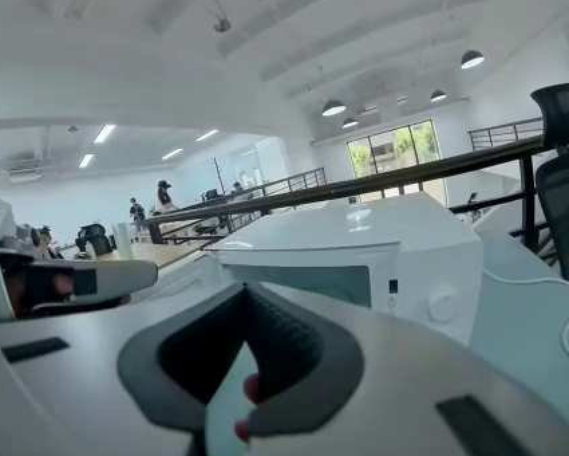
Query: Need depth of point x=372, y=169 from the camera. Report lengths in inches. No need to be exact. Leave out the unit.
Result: 229
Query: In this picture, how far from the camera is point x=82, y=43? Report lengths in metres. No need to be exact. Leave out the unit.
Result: 0.93
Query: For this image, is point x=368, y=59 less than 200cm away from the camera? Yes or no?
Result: no
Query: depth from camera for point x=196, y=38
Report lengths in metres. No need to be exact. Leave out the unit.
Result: 2.18
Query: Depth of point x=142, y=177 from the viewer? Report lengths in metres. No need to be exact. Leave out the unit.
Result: 4.44
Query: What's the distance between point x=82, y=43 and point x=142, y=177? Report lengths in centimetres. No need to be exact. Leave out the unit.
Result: 392
